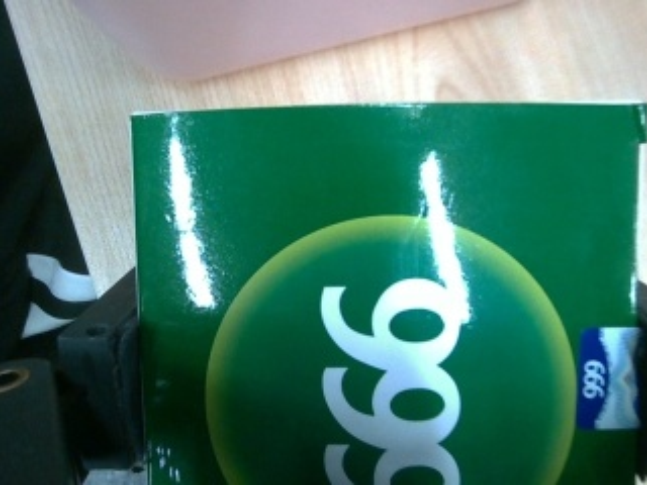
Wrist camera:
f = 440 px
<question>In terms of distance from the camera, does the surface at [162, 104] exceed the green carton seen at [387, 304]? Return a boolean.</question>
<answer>true</answer>
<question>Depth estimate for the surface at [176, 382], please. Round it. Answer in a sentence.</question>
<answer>The surface at [176, 382] has a depth from the camera of 7 centimetres.</answer>
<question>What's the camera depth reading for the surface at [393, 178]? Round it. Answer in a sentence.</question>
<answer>The surface at [393, 178] is at a depth of 7 centimetres.</answer>
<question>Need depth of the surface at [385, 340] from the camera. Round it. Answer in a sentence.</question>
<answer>In this image, the depth of the surface at [385, 340] is roughly 7 centimetres.</answer>
